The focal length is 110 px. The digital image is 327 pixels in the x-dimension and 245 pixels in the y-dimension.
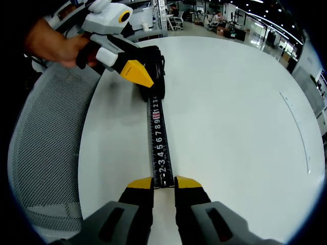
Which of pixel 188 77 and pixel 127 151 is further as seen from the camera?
pixel 188 77

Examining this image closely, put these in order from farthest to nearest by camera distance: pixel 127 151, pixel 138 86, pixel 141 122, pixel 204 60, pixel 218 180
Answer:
pixel 204 60, pixel 138 86, pixel 141 122, pixel 127 151, pixel 218 180

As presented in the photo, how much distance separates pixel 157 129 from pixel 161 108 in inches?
1.52

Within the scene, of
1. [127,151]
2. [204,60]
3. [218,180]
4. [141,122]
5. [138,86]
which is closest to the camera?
[218,180]

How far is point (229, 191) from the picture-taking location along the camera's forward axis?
11.2 cm

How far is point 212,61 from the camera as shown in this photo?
0.256 metres

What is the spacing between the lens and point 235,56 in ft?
0.942

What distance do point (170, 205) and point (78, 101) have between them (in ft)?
0.977

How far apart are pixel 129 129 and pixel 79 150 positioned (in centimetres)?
14.2

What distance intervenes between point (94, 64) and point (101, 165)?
7.61 inches

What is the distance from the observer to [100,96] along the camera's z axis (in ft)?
0.731

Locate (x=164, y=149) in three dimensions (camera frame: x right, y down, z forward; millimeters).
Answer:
(-1, 29, 130)

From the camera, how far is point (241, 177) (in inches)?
4.62

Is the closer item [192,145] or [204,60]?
[192,145]

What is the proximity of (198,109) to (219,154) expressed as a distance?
0.269ft

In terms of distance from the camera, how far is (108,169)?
0.141 meters

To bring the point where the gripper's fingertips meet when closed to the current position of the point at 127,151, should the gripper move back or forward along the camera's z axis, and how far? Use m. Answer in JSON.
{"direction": "forward", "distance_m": 0.028}

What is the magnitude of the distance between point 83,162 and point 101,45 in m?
0.197

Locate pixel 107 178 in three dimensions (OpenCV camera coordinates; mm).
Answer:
(-89, 80, 134)

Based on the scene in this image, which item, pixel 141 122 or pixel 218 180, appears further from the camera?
pixel 141 122

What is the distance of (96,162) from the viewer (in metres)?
0.147

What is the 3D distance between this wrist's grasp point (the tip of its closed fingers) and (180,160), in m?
0.028

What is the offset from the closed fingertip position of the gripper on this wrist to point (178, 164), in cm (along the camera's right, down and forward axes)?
(1.4, -1.0, 1.4)

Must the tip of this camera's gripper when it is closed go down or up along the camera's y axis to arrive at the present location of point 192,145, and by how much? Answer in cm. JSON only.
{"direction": "up", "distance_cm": 3.4}

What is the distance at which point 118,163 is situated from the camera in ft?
0.477

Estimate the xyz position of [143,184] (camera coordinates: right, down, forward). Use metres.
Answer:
(-0.020, 0.054, 0.088)

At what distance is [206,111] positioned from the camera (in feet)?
0.574
